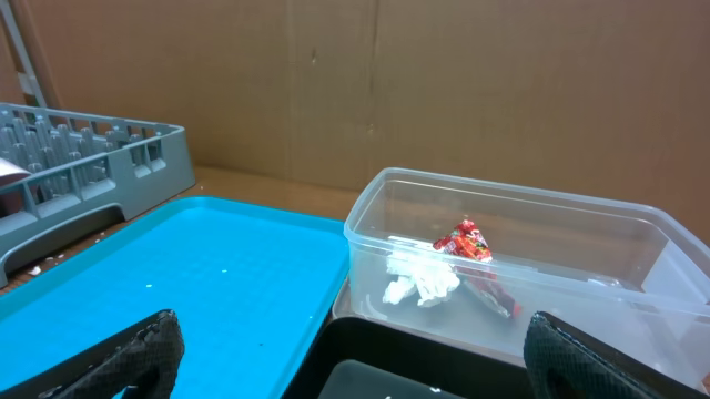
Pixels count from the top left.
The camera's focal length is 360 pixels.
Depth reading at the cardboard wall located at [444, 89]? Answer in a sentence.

The range from the camera to the cardboard wall located at [444, 89] is 545 mm.

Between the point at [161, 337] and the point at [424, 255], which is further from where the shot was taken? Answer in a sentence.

Of the point at [424, 255] and the point at [161, 337], the one sitting further away is the point at [424, 255].

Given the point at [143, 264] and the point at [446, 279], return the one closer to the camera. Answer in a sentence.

From the camera's viewpoint, the closer of the point at [143, 264] and the point at [446, 279] is the point at [446, 279].

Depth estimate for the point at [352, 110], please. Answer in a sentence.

The range from the camera to the point at [352, 110] is 602 mm.

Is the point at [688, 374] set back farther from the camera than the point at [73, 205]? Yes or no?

No.

